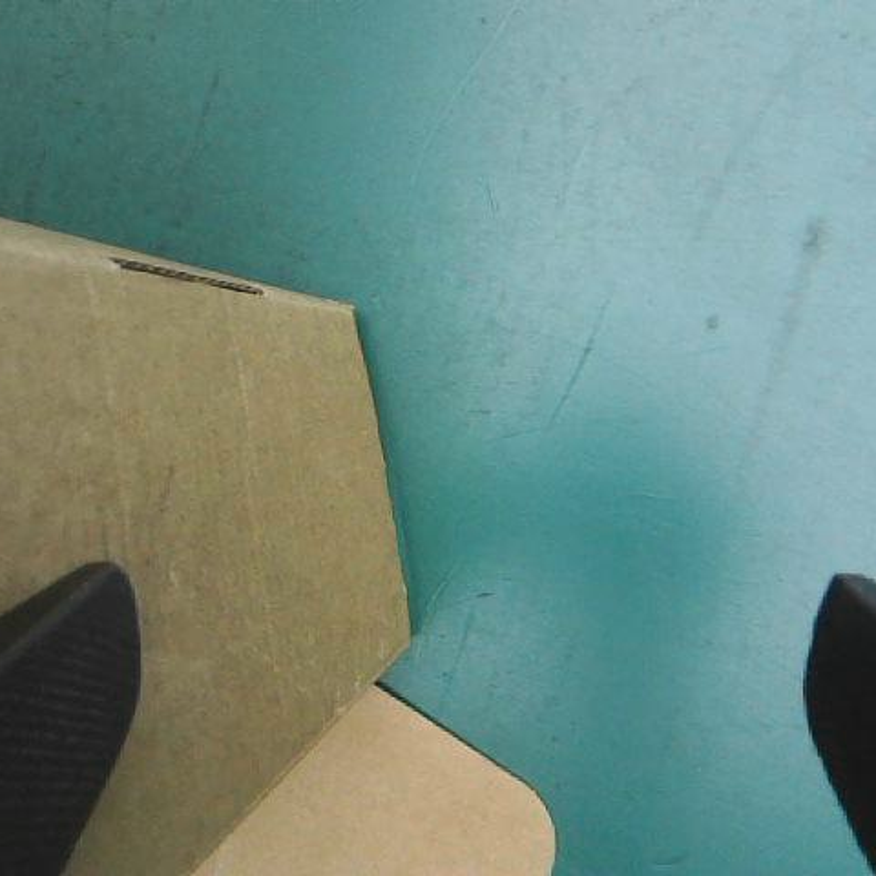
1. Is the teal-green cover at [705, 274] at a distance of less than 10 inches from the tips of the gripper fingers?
Yes.
